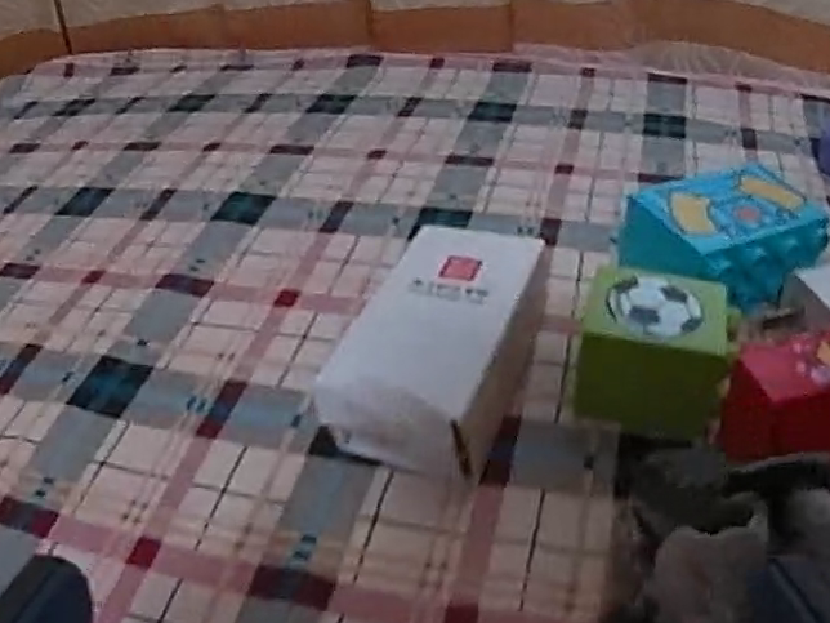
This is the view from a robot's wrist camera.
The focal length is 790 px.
The physical width of the green football block seen at (x=655, y=337) comes out to 3.9 centimetres.
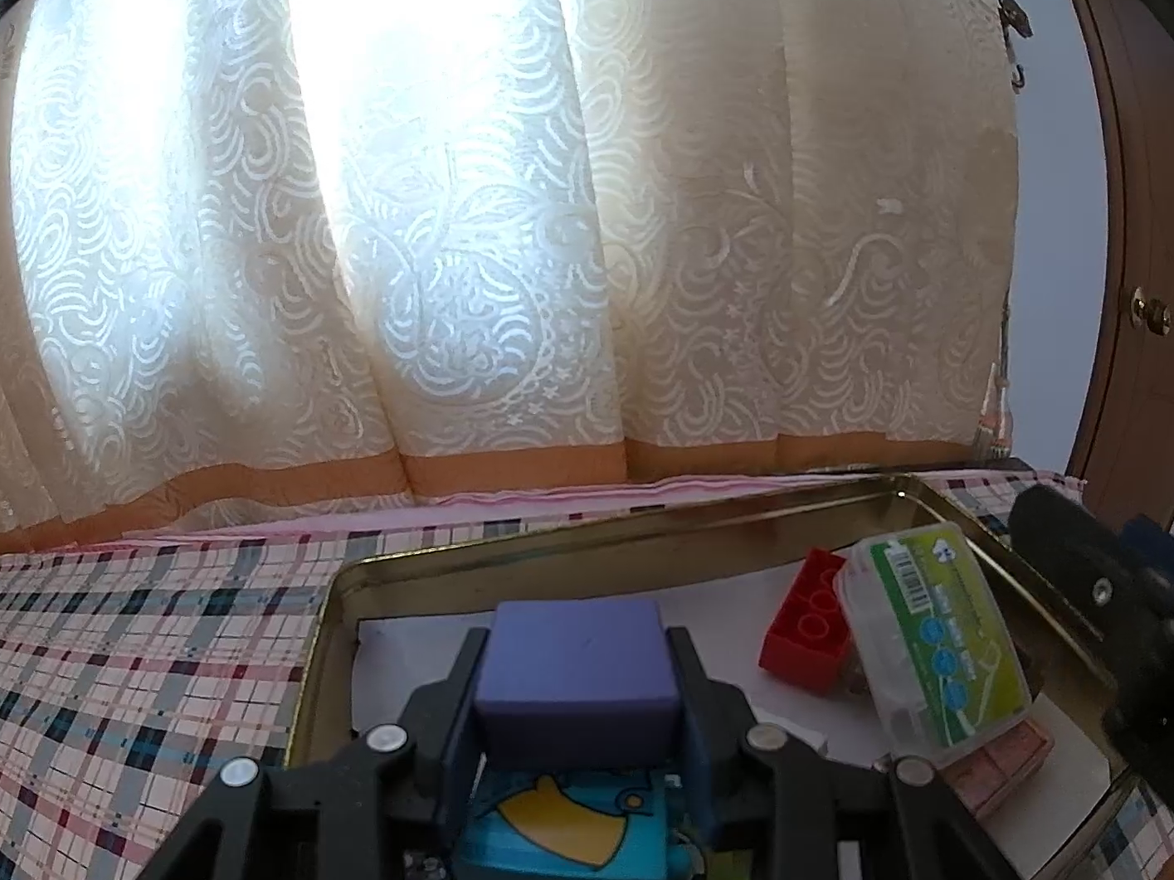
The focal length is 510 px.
The physical width of the purple block seen at (x=575, y=691) comes out to 3.8 centimetres.
